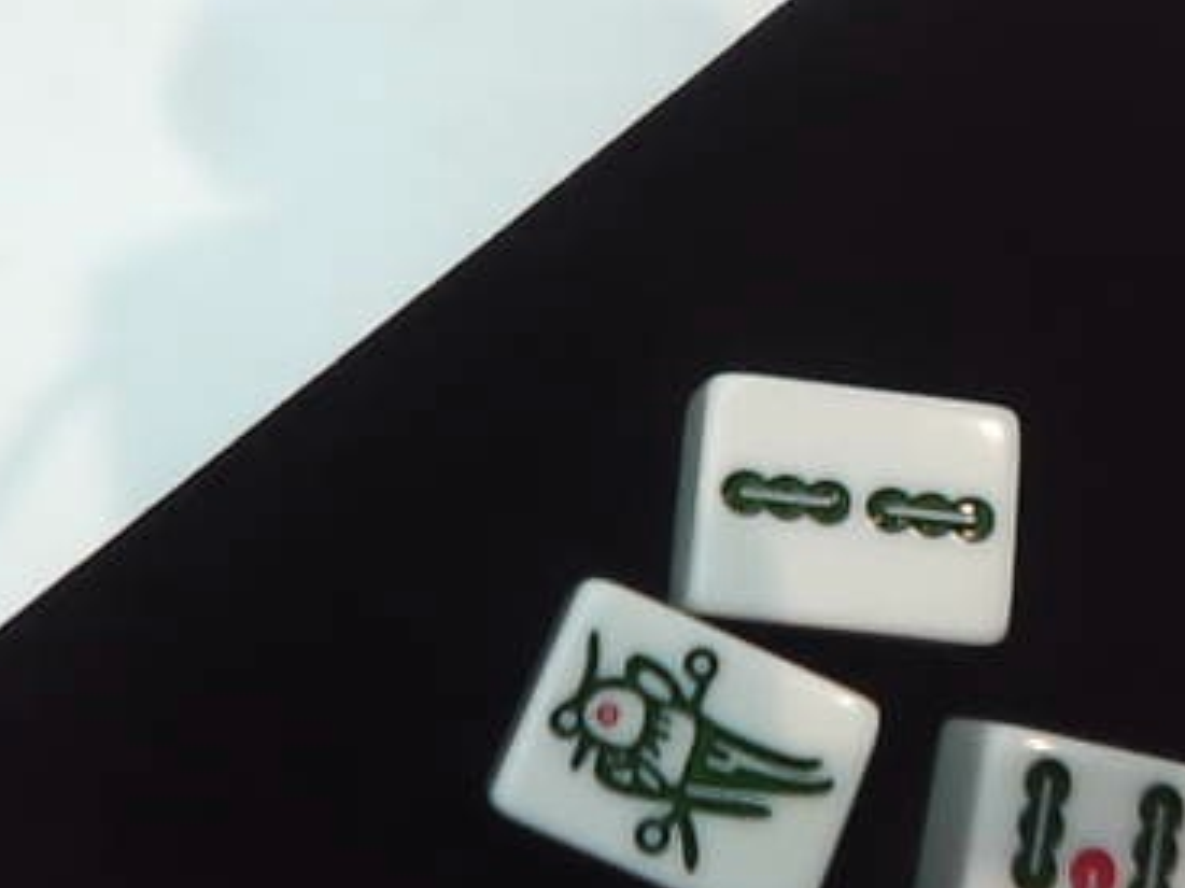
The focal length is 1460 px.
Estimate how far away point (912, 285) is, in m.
0.225
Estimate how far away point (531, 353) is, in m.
0.218
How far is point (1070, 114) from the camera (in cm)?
23.2
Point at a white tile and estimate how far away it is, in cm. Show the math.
Position in the image: (692, 760)
Edge pixels: (535, 688), (841, 825)
Size in pixels = √((841 − 535)² + (825 − 688)²) = 335 px
Real size ≈ 4.3 cm
Distance = focal length × real size / size in pixels = 1460 × 4.3 / 335 = 18.7 cm
